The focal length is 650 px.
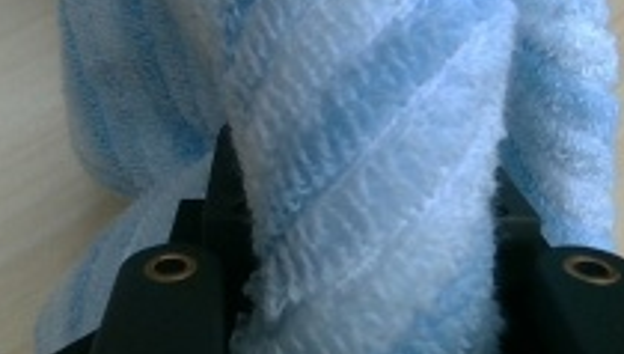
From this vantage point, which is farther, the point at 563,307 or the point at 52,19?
the point at 52,19

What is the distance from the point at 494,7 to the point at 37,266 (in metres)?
0.16

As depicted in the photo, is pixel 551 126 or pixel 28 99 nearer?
pixel 551 126

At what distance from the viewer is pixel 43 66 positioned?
0.654 feet

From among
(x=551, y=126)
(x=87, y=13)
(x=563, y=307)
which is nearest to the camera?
(x=563, y=307)

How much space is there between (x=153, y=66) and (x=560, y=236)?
0.285ft

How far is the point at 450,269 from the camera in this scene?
0.07 metres

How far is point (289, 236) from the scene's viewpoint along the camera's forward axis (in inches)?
2.87

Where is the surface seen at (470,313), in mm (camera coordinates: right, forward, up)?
(18, 74, -15)

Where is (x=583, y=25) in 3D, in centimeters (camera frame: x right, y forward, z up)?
(3.8, 9.0, 2.1)

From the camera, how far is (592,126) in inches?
3.66

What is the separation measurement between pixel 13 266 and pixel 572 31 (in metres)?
0.16

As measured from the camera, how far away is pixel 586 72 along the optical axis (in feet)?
0.30

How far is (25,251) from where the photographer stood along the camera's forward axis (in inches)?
7.34

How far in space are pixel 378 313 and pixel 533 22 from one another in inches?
1.88

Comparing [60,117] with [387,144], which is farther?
[60,117]

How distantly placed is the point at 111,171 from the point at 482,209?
4.57 inches

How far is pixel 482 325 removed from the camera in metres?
0.07

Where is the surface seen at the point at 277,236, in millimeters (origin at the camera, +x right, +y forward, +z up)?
(-4, 74, -7)

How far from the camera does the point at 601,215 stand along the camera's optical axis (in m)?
0.10

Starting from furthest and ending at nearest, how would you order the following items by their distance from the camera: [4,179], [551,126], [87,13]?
[4,179] > [87,13] > [551,126]

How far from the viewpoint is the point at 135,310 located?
2.59 inches
